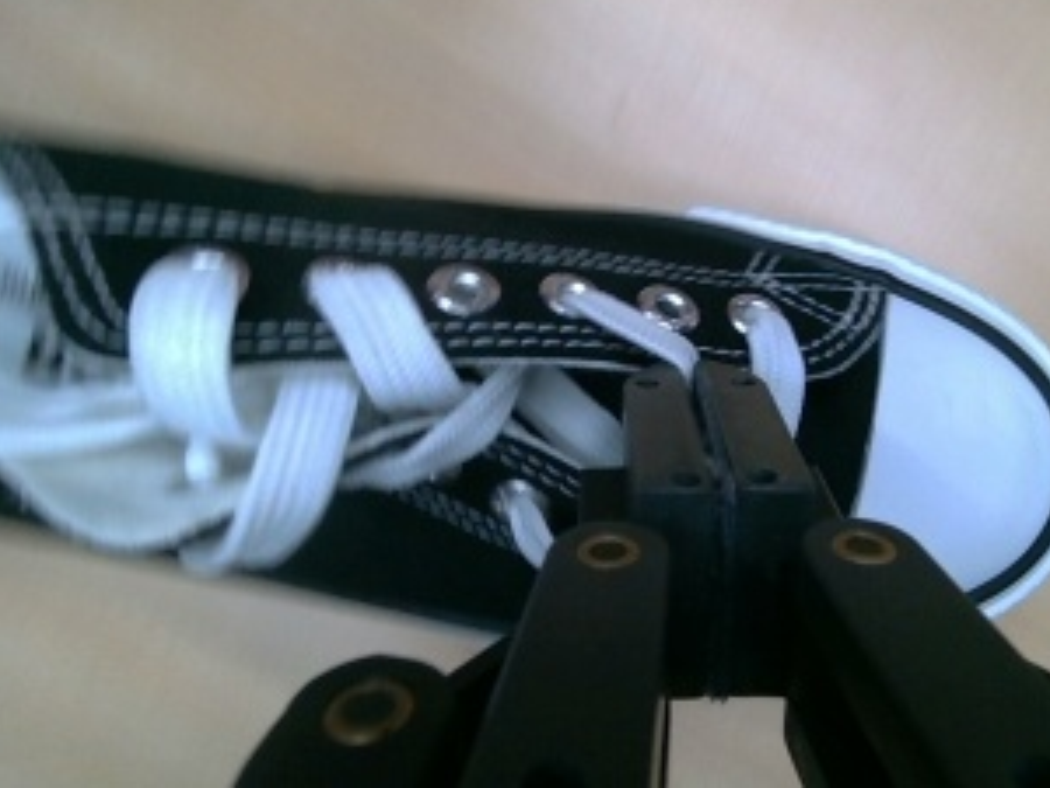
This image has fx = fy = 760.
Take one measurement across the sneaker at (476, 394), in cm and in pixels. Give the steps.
Physical size: about 7.6 cm
Edges: (451, 619), (498, 208)
Size in the image = sqrt((498 - 451)^2 + (619 - 208)^2) = 414 px
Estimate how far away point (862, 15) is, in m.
0.185
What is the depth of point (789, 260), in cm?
16.4
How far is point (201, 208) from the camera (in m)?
0.117
